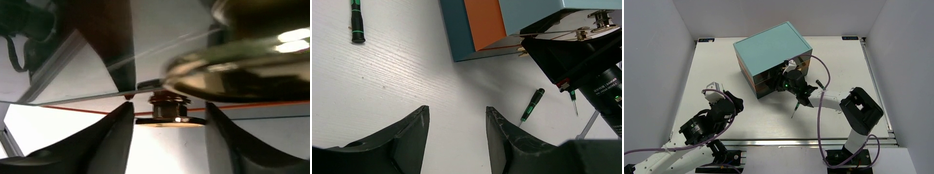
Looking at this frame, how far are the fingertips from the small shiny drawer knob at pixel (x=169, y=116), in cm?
0.5 cm

